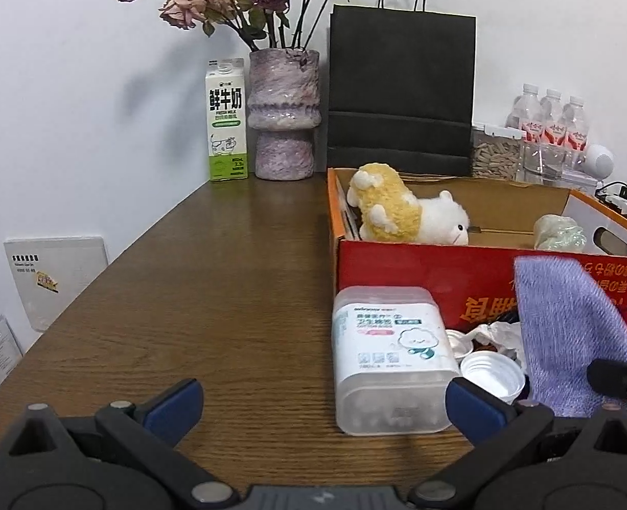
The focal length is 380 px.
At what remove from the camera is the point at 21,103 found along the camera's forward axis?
2.432 feet

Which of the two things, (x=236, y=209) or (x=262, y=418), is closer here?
(x=262, y=418)

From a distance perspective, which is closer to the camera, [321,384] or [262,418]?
[262,418]

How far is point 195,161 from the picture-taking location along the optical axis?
79.5cm

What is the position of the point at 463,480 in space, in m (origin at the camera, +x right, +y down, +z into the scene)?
(0.028, 0.042, 0.059)

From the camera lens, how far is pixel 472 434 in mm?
109

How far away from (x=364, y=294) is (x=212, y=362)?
10.8 centimetres

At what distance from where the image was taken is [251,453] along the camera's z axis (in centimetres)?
17.2

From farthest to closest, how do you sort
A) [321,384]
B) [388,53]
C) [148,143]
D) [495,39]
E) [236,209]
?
[148,143] > [495,39] > [388,53] > [236,209] > [321,384]

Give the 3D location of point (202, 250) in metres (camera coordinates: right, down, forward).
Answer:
(-0.121, -0.006, 0.403)

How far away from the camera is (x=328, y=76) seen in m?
0.673

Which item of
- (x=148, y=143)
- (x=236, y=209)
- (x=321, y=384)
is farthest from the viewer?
(x=148, y=143)

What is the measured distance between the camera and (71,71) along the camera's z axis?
71.3 centimetres

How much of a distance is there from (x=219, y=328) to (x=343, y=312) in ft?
0.348

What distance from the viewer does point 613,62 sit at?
0.600 metres

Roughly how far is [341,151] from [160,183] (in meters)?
0.431

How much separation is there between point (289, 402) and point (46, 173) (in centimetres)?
98.1

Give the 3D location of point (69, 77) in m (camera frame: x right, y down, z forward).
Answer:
(-0.592, -0.445, 0.719)

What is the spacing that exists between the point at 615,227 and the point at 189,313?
0.451m

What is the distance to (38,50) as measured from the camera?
68.4cm

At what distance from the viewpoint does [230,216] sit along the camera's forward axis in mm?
504

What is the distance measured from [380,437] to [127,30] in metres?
0.904
